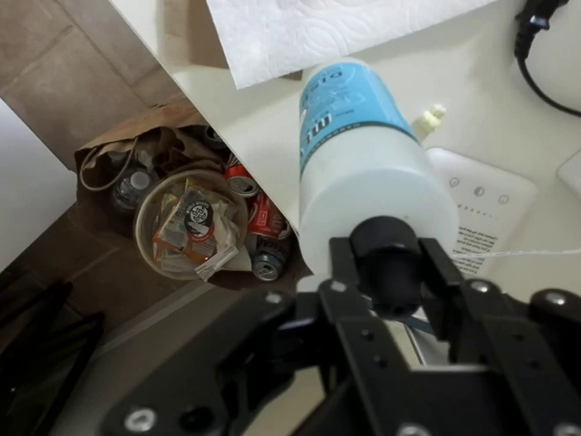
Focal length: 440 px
how far between the spot at (341, 19) and the spot at (108, 50)
I need it in m.

0.900 metres

how far between the spot at (77, 271) and the spot at (150, 320)
I need it in m.

0.268 metres

how far between the spot at (534, 356) and the spot at (229, 71)
I need it in m.

0.309 metres

Looking at this photo, what's the depth of the spot at (229, 71) (m)?

0.347 metres

What's the z-distance of the spot at (108, 50) from the camera (m)?

1.051 metres

Determine whether the spot at (150, 320) or the spot at (534, 356) is closer to the camera.

the spot at (534, 356)

